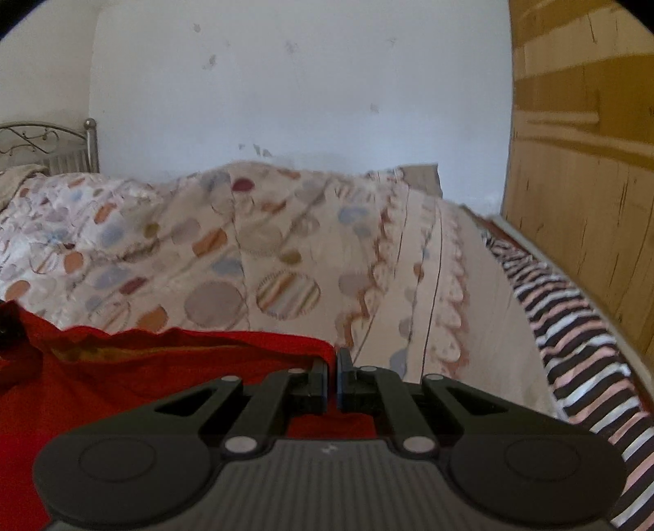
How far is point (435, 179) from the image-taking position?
1.01 meters

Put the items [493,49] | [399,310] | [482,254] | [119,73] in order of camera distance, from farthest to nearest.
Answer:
[119,73] → [493,49] → [482,254] → [399,310]

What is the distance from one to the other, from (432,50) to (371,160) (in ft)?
1.93

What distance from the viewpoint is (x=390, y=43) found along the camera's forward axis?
95.9 centimetres

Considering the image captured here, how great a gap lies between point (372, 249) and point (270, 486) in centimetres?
40.1

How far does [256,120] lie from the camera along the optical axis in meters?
1.21

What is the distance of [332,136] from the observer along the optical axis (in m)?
1.20

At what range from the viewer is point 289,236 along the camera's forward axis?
1.484 ft

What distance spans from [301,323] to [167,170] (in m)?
1.49

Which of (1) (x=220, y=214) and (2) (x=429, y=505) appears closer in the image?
(2) (x=429, y=505)

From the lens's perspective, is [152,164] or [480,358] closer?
[480,358]

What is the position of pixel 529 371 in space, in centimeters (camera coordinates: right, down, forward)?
(21.6, 9.6, 27.0)

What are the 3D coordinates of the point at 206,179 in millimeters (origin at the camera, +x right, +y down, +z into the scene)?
(-249, -208, 544)

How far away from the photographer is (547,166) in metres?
0.76

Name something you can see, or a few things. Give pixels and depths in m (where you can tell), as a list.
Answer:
- wooden wardrobe (581, 163)
- red garment (123, 388)
- striped sheet (572, 327): 0.326 m
- metal headboard (49, 143)

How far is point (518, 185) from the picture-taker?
1003 millimetres

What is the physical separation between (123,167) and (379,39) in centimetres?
153.9

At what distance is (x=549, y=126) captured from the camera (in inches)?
27.97
